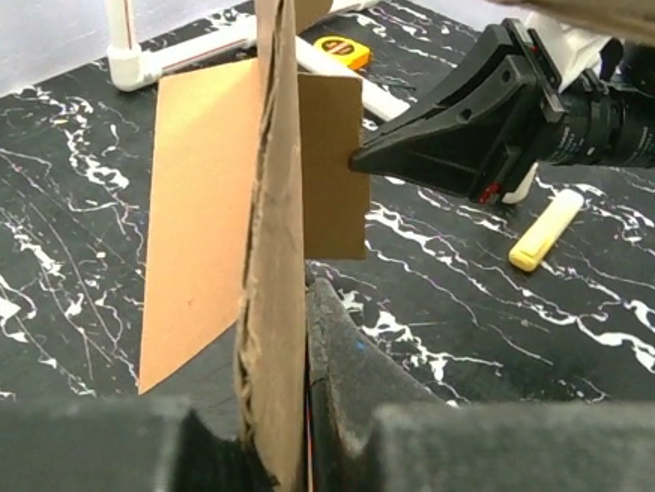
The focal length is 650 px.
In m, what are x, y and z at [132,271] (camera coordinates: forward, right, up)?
(0.505, -0.152, -0.020)

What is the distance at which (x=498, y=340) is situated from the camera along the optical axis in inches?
19.49

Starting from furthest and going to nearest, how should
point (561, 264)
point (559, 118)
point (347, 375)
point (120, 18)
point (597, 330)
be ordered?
point (120, 18) > point (561, 264) > point (597, 330) > point (559, 118) > point (347, 375)

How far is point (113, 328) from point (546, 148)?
31.8 cm

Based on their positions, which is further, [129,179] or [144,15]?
[144,15]

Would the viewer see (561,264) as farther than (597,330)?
Yes

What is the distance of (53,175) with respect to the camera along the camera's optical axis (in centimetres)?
57.4

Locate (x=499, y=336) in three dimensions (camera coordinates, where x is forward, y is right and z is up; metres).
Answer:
(0.497, 0.129, -0.067)

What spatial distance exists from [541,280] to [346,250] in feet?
0.626

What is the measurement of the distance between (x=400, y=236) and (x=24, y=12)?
0.437 m

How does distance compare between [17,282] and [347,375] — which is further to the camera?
[17,282]

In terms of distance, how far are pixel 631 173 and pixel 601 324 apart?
0.221 m

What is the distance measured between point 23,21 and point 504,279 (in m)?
0.529

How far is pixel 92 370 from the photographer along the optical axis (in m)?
0.440

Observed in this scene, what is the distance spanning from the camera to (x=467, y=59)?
0.394 metres

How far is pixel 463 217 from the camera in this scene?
589mm

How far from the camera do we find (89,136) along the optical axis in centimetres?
62.0

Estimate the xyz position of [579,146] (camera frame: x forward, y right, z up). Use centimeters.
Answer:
(40.2, 15.6, 6.2)

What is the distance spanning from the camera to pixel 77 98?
2.173ft

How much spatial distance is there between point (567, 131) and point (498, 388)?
186mm

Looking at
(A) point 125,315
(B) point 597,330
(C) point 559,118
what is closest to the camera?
(C) point 559,118

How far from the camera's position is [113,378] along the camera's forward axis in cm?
43.7

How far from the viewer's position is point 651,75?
1.249 ft
